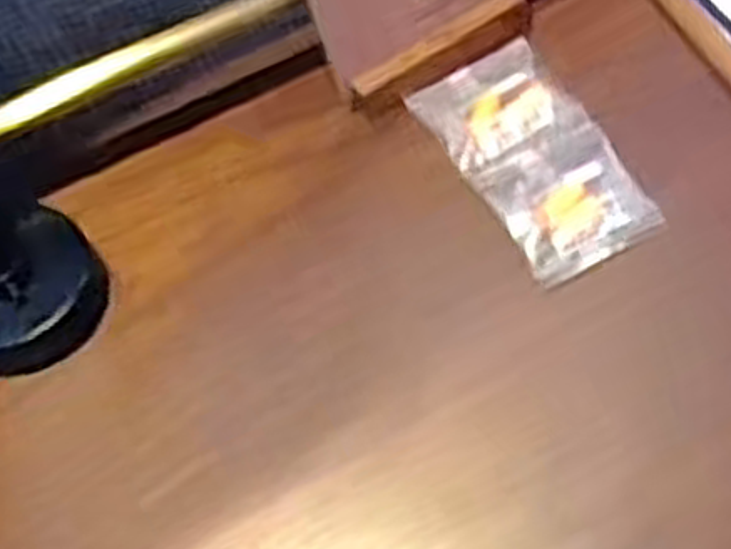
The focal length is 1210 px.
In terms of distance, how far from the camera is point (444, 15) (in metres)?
0.591

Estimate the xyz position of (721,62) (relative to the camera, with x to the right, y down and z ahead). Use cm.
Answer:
(17.8, -10.7, 58.8)

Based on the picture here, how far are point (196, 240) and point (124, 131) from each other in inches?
2.41

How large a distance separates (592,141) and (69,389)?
0.267m

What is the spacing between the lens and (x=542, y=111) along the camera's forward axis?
58.6 centimetres

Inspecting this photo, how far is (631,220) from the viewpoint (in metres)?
0.553

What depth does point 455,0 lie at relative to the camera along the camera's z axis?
0.590 meters

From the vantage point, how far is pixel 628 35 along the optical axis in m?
0.610

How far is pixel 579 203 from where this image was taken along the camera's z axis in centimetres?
55.8

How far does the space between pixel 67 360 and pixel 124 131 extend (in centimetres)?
10.9

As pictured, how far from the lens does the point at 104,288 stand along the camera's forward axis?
594mm

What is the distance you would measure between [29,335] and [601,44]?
30.7 centimetres

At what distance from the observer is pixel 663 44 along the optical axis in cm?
60.3

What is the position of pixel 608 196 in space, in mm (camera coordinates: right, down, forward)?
(114, -37, 557)

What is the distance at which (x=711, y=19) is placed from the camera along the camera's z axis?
59.7 cm

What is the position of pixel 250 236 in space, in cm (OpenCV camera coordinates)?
(-5.3, -1.8, 60.7)
